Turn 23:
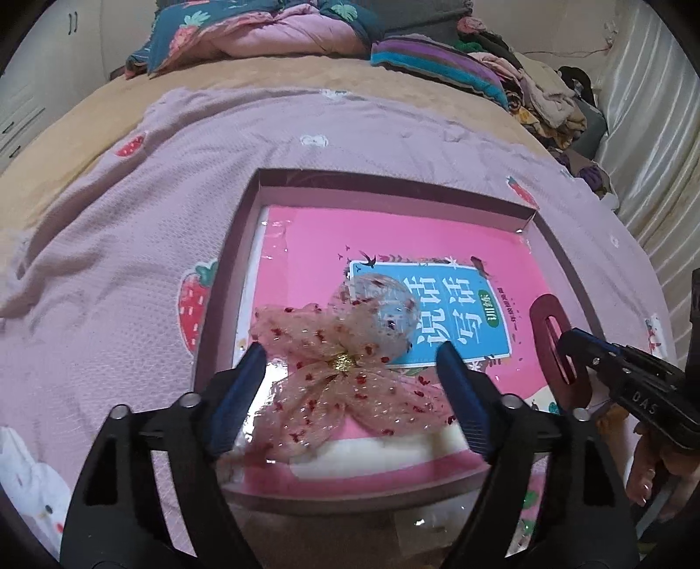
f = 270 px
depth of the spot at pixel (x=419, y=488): Around 111 mm
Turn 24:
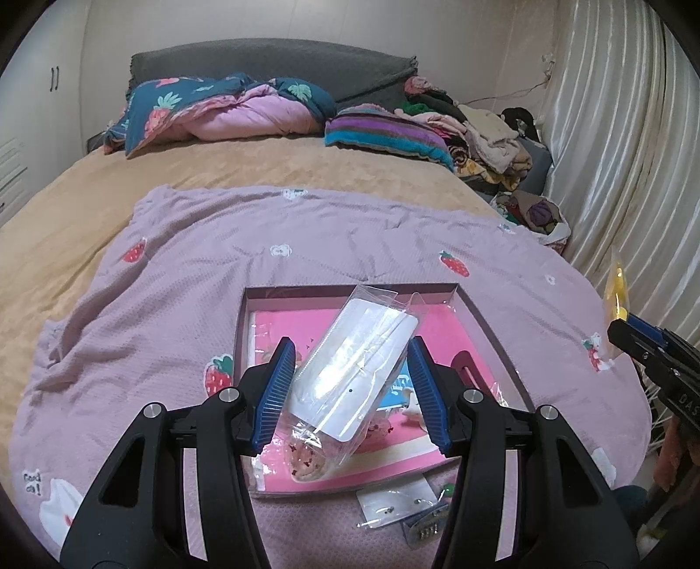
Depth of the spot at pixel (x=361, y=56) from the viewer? Around 1466 mm
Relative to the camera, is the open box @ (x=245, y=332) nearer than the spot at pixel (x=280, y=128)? Yes
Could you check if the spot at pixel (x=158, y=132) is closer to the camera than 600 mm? No
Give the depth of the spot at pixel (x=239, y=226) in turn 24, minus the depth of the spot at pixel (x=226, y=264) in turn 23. 288 mm
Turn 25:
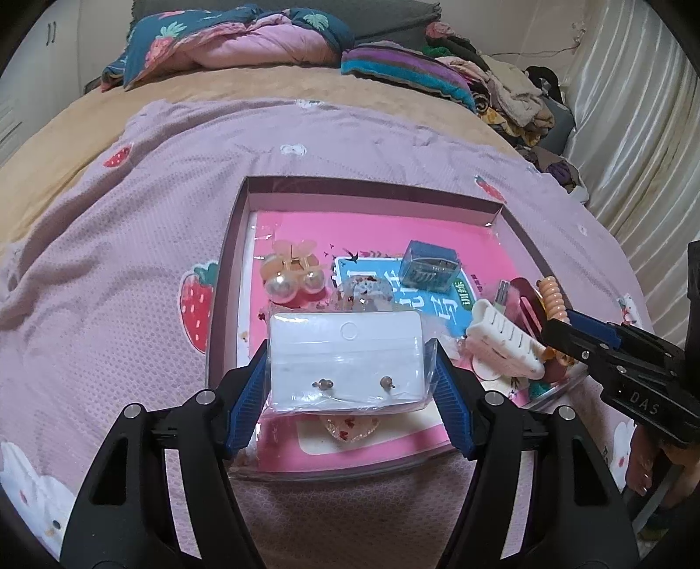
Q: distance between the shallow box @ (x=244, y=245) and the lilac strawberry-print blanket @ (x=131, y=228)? Around 116 mm
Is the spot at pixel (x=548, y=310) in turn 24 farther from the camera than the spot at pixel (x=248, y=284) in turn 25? Yes
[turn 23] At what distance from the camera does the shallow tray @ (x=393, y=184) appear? Around 227 mm
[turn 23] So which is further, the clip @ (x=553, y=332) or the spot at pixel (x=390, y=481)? The clip @ (x=553, y=332)
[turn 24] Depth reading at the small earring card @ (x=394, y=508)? Around 161 mm
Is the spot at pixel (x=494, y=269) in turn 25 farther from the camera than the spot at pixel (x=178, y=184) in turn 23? Yes
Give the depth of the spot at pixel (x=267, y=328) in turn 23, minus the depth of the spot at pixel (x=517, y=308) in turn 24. -267 mm
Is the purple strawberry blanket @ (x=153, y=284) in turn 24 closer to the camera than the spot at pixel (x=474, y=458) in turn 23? No
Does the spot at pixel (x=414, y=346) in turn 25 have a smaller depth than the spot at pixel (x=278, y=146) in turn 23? Yes
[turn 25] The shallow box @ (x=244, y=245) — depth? Around 211 mm
